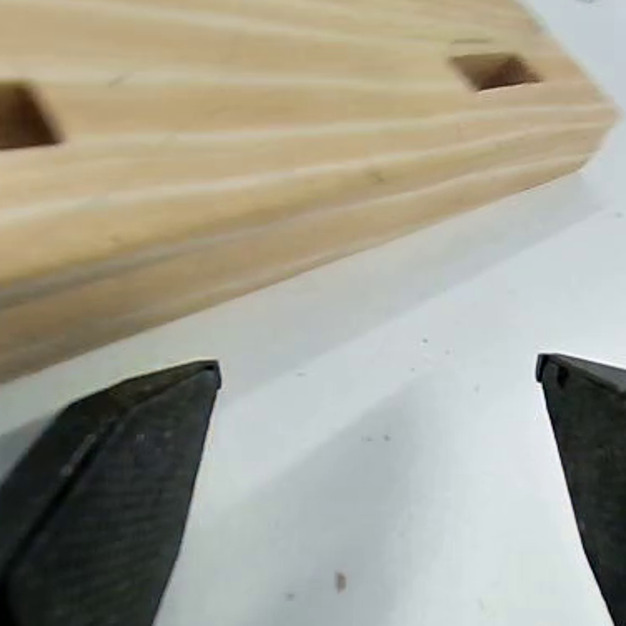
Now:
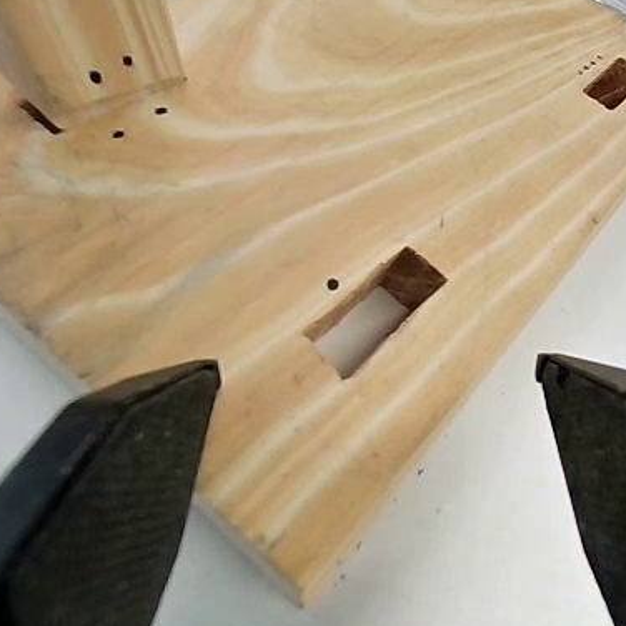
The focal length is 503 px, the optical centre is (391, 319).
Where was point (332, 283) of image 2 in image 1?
moved
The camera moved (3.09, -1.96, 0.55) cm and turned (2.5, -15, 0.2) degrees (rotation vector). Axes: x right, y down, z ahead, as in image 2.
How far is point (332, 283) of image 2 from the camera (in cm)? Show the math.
In image 1: it moved, so can't triangulate
Depth by eye ≈ 13.8 cm
